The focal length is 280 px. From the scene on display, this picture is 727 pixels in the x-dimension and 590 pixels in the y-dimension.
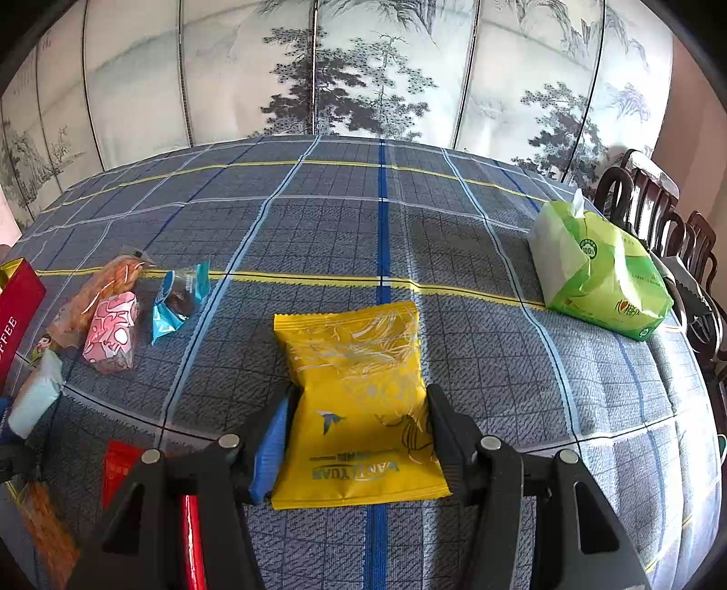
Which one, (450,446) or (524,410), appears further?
(524,410)

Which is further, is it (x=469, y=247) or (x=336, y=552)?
(x=469, y=247)

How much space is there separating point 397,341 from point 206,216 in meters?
0.216

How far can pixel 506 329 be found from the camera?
15.4 cm

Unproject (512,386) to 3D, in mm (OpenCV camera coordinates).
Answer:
(80, 38, 126)

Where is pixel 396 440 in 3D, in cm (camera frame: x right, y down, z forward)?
(1.4, 4.6, 9.4)

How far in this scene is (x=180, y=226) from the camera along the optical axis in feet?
0.703

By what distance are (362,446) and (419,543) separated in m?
0.052

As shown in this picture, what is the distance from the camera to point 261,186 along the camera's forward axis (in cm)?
26.4

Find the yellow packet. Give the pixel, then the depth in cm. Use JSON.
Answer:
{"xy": [359, 400], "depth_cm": 10.1}

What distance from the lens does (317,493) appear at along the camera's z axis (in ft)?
0.276

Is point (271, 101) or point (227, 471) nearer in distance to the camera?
point (227, 471)

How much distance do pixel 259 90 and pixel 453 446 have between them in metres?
1.007

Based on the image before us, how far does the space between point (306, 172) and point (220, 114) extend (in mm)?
790

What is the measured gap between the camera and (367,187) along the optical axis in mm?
268

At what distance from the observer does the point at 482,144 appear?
0.798 meters

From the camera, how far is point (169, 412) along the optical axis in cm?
11.1

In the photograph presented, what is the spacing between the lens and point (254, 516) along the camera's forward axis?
87 mm
